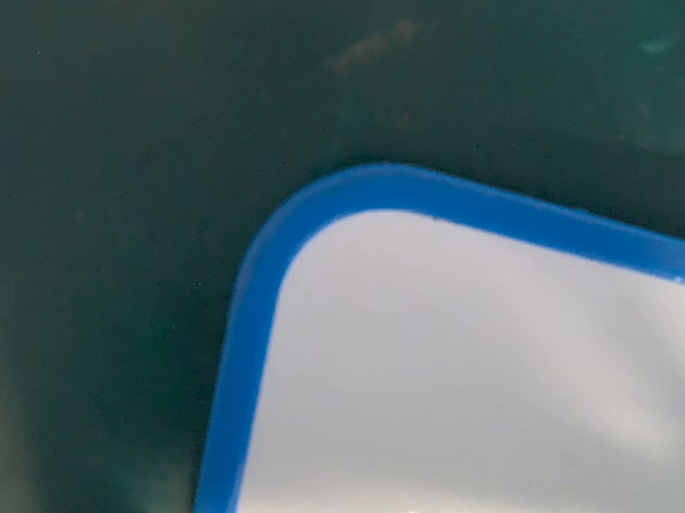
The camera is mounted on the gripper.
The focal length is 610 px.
Q1. Say the depth of the spot at (627, 51). Report lengths in cm. Tell me briefly.
A1. The spot at (627, 51) sits about 8.2 cm away.

Q2. How much distance separates the camera from the spot at (643, 123)? Report lengths in cm. Tell me briefly.
A2. It's roughly 8.5 cm from the lens.

Q3. Less than 3.4 cm from the camera: is that where the spot at (185, 111) is? (yes/no)
A3. no

Q4. Estimate depth: the spot at (160, 297). Report lengths in cm. Tell me briefly.
A4. The camera is 9.2 cm from the spot at (160, 297).

Q5. What's the distance from my viewpoint to the spot at (356, 327)? Report lengths in cm. Tell me briefly.
A5. It's roughly 8.9 cm from the lens.

Q6. How far away from the viewer does the spot at (550, 10) sit? Report lengths in cm. Tell me briefly.
A6. Around 8.0 cm.

Q7. Work out how far the spot at (387, 359) is from the camera's viewpoint. Report lengths in cm. Tell me briefly.
A7. It's 9.0 cm away.

Q8. Measure the straight-line distance from the spot at (160, 297) to the spot at (643, 123). Report lengths in cm. Tell me briefly.
A8. Looks like 7.4 cm.

